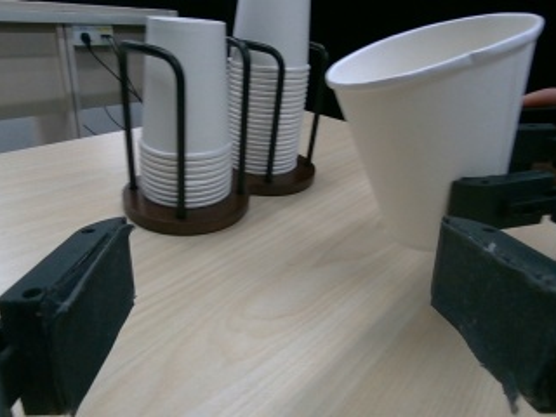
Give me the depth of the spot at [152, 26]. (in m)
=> 0.245m
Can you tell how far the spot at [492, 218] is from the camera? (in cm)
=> 16.4cm
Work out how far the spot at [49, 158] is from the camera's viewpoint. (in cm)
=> 37.4cm
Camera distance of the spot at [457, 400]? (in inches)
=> 7.3in
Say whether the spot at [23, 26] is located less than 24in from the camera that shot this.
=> no
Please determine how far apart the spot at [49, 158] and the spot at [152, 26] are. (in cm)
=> 21.2cm
